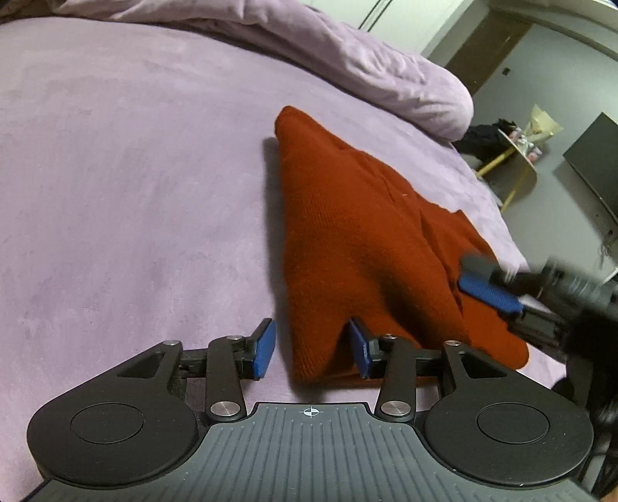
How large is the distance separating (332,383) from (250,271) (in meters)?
0.090

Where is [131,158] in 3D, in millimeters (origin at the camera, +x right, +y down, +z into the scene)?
(-147, -80, 193)

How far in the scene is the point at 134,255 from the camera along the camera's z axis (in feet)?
0.491

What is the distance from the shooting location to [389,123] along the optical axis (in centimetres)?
60.8

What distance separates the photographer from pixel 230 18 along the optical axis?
1.563 ft

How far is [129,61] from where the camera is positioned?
0.946 ft

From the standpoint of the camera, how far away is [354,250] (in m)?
0.166

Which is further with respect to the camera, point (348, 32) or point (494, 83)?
point (494, 83)

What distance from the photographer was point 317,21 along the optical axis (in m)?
0.514

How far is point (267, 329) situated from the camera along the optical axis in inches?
4.73

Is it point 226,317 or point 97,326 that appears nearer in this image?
point 97,326

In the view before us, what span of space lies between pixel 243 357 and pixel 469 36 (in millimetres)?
4233

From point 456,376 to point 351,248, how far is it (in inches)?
4.17

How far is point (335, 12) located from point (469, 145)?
1.421 m

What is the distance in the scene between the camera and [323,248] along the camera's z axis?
0.162 meters

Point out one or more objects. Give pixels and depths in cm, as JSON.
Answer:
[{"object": "red garment", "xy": [371, 247], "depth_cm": 16.7}, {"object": "rumpled duvet", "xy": [348, 62], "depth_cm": 58.2}]

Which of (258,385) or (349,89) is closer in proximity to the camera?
(258,385)

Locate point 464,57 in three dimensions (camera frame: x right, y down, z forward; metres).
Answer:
(1.905, -2.447, 2.521)
